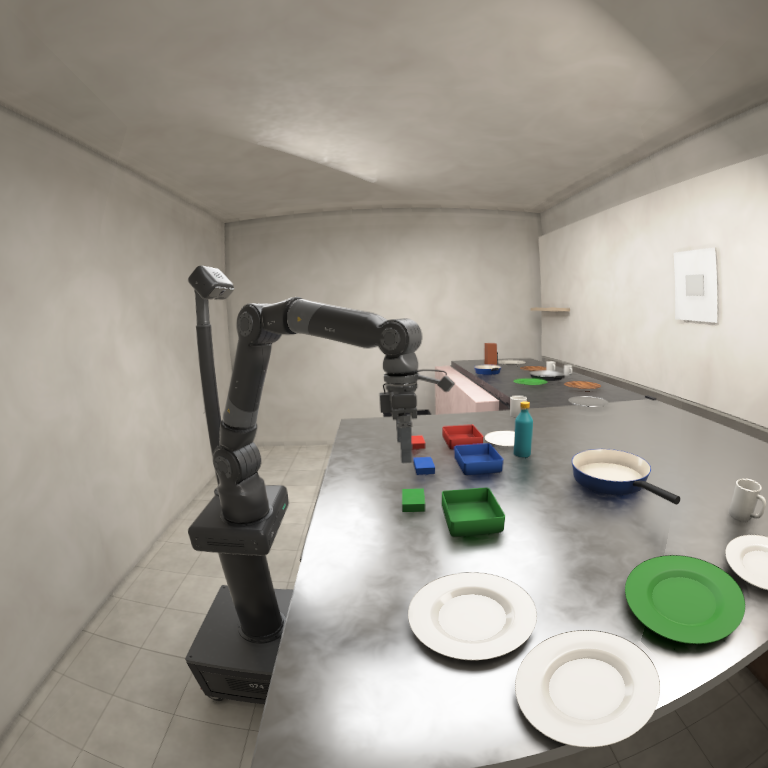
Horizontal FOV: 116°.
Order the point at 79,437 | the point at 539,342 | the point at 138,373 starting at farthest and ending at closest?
the point at 539,342 → the point at 138,373 → the point at 79,437

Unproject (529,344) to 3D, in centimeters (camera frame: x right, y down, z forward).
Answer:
(161.6, -43.9, 399.3)

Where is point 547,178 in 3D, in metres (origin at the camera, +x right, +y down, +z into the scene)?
(1.343, -1.688, 2.606)

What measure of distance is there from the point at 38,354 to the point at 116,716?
1.618 m

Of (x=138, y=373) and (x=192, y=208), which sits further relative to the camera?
(x=192, y=208)

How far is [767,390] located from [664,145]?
1.622 meters

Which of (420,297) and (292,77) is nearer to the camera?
(292,77)

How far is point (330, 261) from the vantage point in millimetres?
3769

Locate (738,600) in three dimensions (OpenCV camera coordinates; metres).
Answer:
(0.645, 0.394, 0.390)

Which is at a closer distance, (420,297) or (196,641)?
(196,641)

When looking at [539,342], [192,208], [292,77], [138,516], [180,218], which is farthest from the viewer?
[539,342]

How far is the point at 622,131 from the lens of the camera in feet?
5.205

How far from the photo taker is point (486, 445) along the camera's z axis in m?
1.284

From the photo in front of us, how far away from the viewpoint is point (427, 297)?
387.0 centimetres

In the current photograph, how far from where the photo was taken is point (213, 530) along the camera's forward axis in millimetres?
984

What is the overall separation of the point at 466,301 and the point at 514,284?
58.5 centimetres

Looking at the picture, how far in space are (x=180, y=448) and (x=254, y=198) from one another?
223.4 centimetres

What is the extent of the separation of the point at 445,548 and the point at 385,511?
22.3 centimetres

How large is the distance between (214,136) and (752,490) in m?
2.804

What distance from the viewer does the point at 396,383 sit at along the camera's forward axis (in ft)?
2.367

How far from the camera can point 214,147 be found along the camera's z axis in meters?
1.849

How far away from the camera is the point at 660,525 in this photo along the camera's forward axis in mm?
716

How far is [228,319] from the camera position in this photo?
12.601 feet
